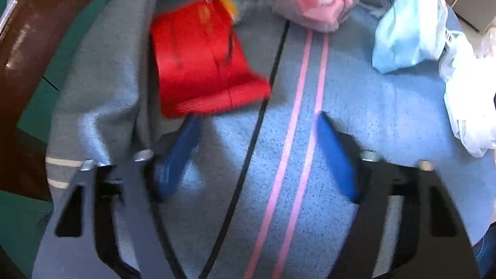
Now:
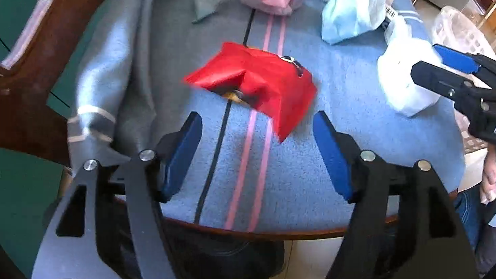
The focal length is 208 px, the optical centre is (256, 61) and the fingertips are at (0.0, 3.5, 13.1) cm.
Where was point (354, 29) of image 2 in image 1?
[414, 55]
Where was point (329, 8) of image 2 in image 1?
[384, 27]
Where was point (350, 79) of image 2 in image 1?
[402, 122]
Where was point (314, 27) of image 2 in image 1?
[362, 50]
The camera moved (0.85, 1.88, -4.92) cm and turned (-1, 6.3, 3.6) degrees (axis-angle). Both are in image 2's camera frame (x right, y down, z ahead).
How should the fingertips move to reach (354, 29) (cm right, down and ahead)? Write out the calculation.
Match in image 1: (414, 55)
Lens distortion: too large to triangulate
Depth by eye ≈ 18.3 cm
Right of the camera ≈ 9.5 cm
Down from the camera ≈ -3.1 cm
Offset = (right, down, depth) − fingertips = (9.5, -3.1, 18.3) − (0.0, 3.5, 13.1) = (9.5, -6.6, 5.2) cm
Between the fingers? no
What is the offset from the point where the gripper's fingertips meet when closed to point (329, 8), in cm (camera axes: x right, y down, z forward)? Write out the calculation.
Match in image 1: (384, 27)
Lens distortion: too large to triangulate
Depth by eye ≈ 19.3 cm
Right of the camera ≈ 7.2 cm
Down from the camera ≈ -5.3 cm
Offset = (right, down, depth) − fingertips = (7.2, -5.3, 19.3) − (0.0, 3.5, 13.1) = (7.2, -8.8, 6.2) cm
Between the fingers? no
